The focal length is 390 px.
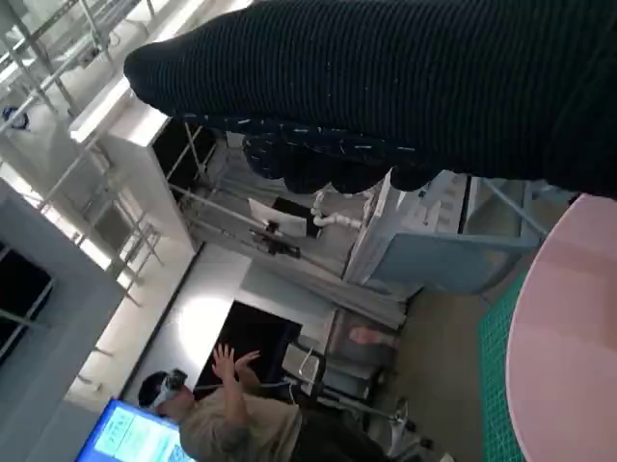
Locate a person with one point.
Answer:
(207, 409)

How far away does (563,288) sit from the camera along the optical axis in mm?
272

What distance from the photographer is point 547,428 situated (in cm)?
23.5

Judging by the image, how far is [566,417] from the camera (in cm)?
24.3

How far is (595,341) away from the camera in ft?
0.88

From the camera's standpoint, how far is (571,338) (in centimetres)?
26.9

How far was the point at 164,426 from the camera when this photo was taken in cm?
261.1
